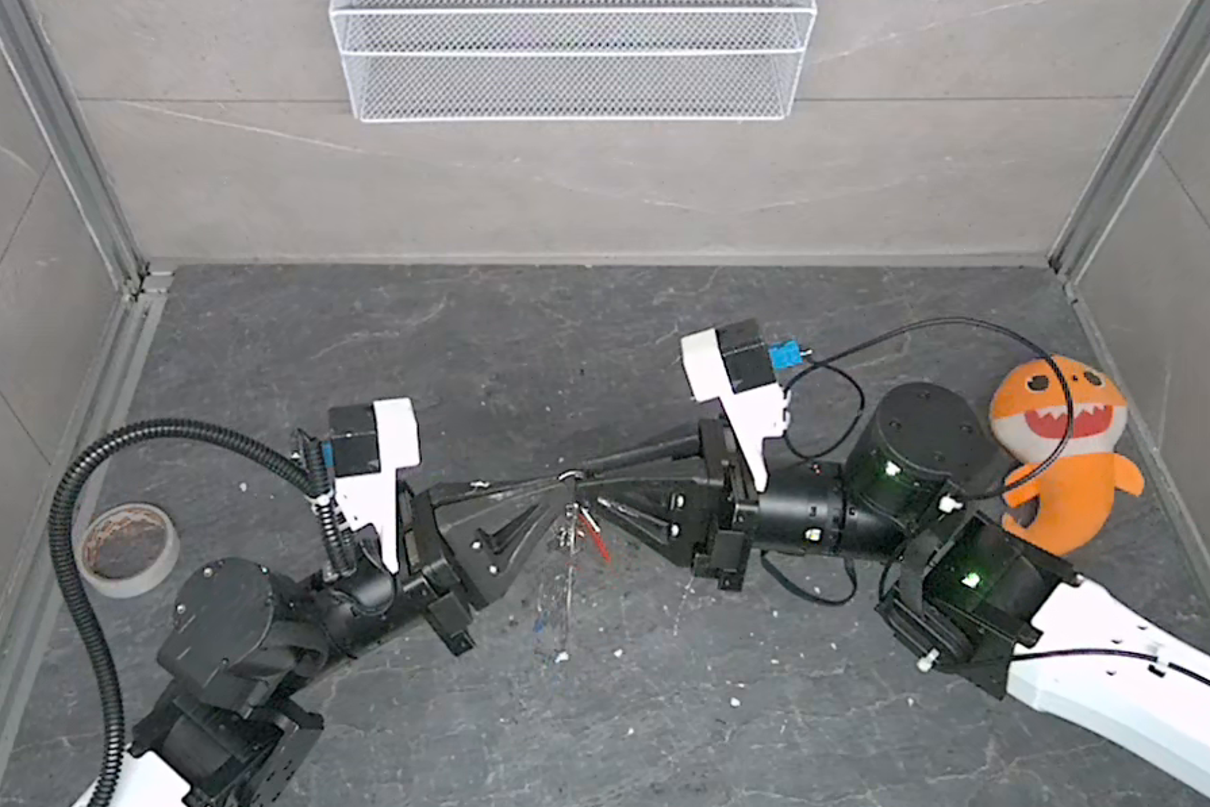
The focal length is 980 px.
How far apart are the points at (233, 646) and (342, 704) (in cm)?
42.6
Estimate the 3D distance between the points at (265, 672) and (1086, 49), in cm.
100.3
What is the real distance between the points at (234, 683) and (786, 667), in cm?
55.9
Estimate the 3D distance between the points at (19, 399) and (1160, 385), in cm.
123.7
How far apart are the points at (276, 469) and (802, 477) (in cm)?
29.8
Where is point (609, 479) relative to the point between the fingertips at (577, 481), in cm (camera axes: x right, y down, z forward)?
1.8, -0.4, -1.8
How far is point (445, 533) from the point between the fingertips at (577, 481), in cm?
9.0
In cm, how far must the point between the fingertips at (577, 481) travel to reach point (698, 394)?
9.9
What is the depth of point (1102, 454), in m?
0.980
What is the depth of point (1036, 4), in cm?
100.0
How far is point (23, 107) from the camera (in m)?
1.040
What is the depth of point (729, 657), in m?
0.917
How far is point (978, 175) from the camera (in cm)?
116.6
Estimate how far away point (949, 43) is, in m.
1.032
